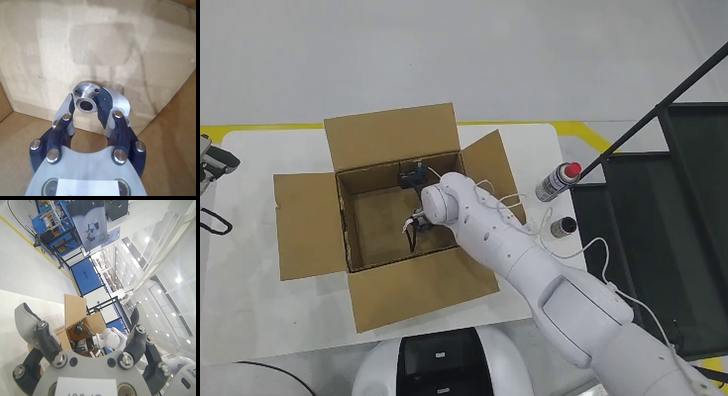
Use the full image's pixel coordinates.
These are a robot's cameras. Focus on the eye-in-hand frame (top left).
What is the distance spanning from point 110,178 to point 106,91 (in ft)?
0.249

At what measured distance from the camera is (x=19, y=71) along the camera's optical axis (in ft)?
0.405

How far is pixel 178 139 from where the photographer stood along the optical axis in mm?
106

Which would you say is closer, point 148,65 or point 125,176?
point 125,176

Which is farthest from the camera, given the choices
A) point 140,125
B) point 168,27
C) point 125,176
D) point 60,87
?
point 140,125

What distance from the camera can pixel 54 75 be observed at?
0.123 metres

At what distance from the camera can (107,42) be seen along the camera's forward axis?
93mm

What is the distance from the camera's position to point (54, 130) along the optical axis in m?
0.074

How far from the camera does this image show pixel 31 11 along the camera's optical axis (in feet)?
0.256

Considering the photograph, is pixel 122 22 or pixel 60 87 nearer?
pixel 122 22

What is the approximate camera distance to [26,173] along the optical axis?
0.118 m

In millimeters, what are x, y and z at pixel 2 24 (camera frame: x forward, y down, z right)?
(85, -93, -119)

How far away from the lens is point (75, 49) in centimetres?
10.0

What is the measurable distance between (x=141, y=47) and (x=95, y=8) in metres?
0.060

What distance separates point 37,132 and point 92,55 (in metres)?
0.180

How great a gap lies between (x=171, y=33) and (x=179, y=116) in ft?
0.312

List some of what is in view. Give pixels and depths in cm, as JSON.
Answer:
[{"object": "flanged metal hub", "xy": [83, 91], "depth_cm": 12.0}]

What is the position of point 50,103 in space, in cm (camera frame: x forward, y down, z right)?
(15.7, 1.0, -8.8)
